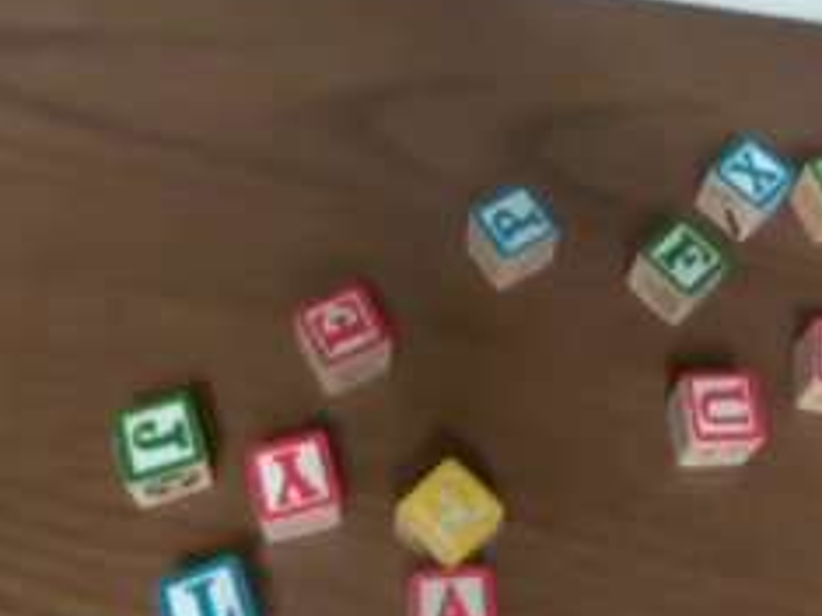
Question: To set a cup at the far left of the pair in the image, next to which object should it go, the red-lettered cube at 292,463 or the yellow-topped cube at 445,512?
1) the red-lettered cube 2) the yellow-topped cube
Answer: 1)

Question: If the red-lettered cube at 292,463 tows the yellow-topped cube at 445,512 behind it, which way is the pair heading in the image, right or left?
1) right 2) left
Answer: 2)

